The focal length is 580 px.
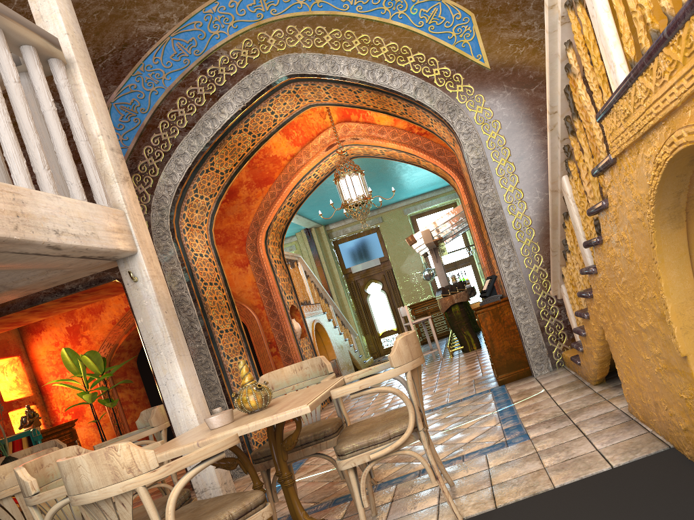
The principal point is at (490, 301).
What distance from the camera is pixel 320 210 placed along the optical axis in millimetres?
15315

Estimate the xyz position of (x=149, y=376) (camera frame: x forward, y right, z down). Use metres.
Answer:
(10.86, -6.31, 1.42)

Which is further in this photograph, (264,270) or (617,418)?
(264,270)

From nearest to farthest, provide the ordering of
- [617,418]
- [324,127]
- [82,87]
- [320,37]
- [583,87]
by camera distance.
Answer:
[583,87] < [617,418] < [82,87] < [320,37] < [324,127]

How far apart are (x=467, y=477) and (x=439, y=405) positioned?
3.11m

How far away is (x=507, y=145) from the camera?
7.08 metres

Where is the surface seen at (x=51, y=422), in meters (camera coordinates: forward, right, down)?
(10.01, -7.50, 2.11)

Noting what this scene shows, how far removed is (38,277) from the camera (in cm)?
462

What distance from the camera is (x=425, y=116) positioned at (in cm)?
741

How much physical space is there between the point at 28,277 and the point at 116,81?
341 centimetres

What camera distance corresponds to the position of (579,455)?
12.9 ft

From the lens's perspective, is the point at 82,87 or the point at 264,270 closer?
the point at 82,87

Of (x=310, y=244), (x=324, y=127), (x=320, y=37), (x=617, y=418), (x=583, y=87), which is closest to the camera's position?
(x=583, y=87)

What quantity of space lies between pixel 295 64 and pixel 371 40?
0.94 meters

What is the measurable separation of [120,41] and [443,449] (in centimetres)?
618

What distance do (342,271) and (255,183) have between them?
8.00m

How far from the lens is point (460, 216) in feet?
41.9

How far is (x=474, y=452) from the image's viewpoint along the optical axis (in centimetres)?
478

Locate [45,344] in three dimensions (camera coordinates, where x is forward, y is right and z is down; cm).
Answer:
(997, -761, 74)

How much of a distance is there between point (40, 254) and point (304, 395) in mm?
2154

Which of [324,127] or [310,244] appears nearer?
[324,127]

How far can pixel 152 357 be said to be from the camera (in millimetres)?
4862

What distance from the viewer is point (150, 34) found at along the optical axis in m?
6.84
